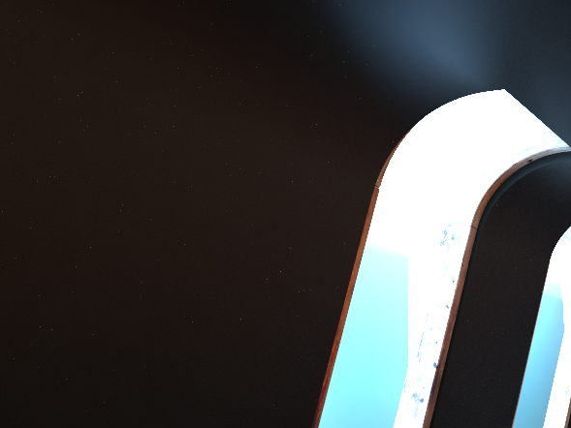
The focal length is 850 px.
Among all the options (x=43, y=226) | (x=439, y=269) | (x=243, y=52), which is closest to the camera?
(x=43, y=226)

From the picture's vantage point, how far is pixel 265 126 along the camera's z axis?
3.24 metres

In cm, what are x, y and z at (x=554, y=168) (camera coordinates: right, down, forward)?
(166, -28, 524)

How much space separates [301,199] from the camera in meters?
3.57

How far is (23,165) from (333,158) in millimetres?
1623

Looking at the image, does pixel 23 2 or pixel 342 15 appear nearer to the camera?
pixel 23 2

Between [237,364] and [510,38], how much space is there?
5.43ft

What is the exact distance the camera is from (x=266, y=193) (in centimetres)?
335

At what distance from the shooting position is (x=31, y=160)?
7.87ft

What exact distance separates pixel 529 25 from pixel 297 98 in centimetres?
92

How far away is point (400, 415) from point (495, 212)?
4.48 feet

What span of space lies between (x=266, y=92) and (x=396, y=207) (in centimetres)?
415

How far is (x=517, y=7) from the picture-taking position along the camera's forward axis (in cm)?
289

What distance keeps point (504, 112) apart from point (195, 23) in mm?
3764

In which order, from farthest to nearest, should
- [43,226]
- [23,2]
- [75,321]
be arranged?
1. [75,321]
2. [43,226]
3. [23,2]

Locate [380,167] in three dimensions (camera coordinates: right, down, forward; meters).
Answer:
(0.45, -0.23, 4.04)

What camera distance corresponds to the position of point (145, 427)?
10.1ft

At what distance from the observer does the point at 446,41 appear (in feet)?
10.6

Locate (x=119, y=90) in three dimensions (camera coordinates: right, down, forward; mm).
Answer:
(-512, -381, 2603)

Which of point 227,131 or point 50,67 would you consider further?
point 227,131

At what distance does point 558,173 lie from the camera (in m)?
5.36

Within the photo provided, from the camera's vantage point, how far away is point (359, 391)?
21.0 ft

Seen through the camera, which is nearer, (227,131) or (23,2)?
(23,2)
